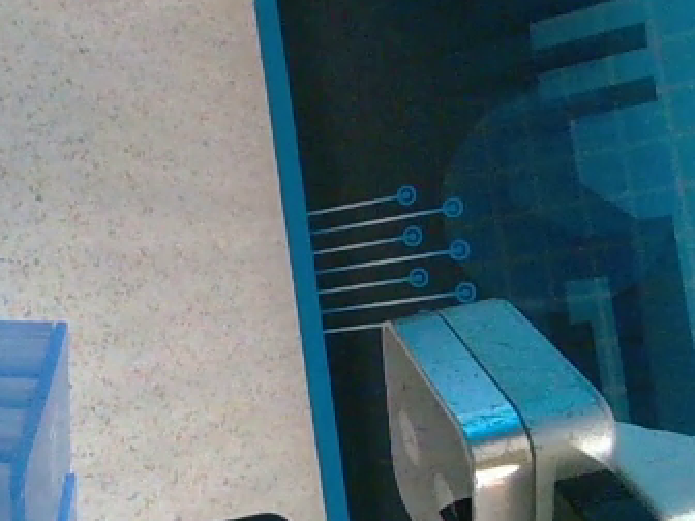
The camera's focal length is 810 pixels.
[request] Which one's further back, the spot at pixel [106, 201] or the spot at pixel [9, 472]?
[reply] The farther one is the spot at pixel [106, 201].
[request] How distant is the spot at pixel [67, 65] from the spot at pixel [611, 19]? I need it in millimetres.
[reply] Around 426 mm.
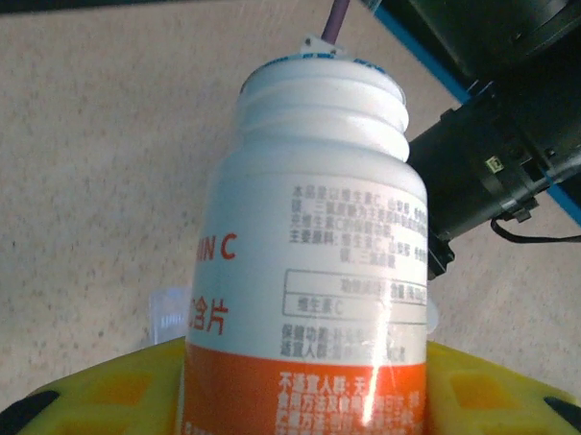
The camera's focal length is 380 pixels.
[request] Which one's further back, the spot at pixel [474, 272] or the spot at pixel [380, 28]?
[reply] The farther one is the spot at pixel [380, 28].
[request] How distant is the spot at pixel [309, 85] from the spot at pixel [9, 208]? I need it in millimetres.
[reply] Around 285 mm.
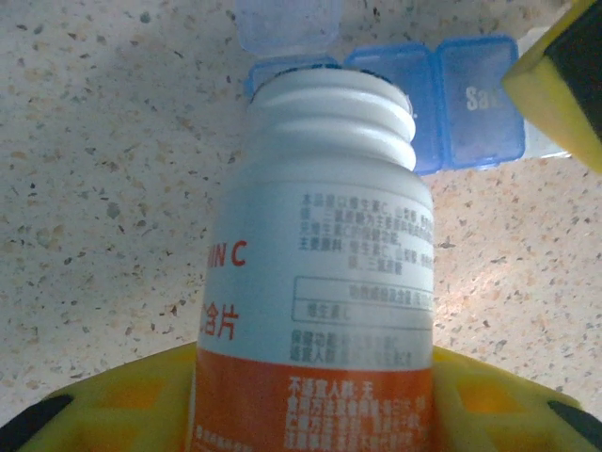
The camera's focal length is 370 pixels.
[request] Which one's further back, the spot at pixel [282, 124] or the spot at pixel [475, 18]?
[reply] The farther one is the spot at pixel [475, 18].
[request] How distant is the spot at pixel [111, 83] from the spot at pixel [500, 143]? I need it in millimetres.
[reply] Around 125 mm.
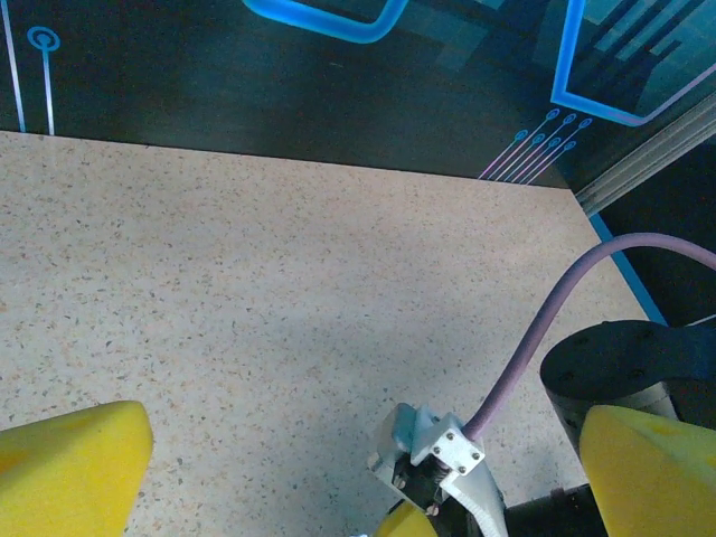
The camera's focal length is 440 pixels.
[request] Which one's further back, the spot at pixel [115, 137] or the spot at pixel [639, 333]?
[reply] The farther one is the spot at pixel [115, 137].
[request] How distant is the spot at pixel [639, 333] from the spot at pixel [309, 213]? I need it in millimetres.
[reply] Around 312 mm.
